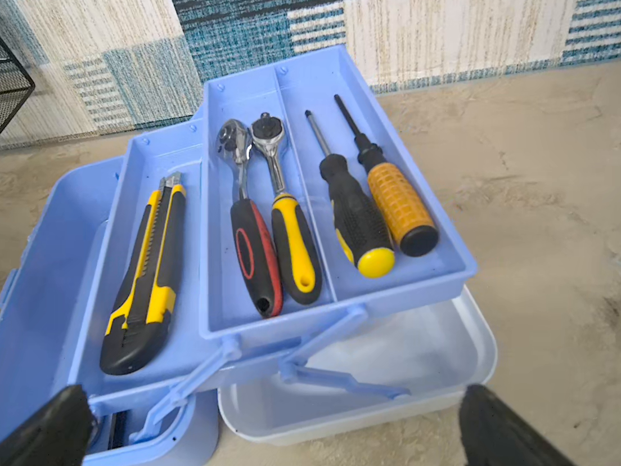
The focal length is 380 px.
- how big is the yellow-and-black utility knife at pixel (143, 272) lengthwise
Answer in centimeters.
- 13.6 centimeters
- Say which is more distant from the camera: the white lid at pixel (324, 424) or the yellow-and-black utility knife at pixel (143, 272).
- The yellow-and-black utility knife
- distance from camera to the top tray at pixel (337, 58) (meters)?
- 0.330 meters
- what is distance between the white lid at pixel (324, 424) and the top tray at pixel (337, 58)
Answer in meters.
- 0.260 meters
